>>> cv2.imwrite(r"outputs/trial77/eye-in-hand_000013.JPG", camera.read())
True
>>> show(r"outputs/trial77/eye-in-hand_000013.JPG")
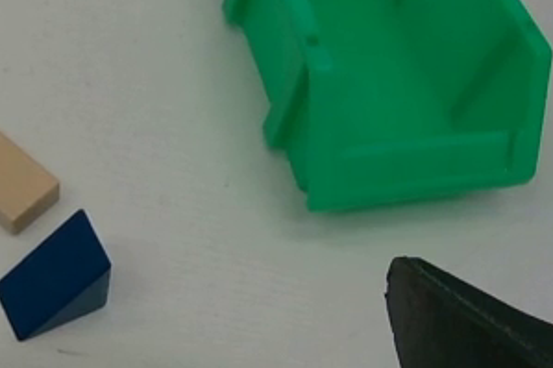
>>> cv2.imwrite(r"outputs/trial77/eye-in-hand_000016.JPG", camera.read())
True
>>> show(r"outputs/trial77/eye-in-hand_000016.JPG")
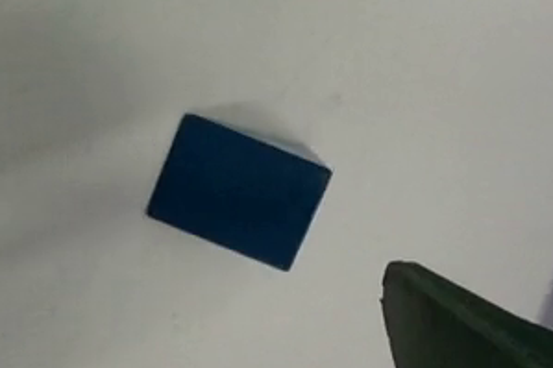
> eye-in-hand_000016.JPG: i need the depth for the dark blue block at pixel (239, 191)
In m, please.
0.183 meters
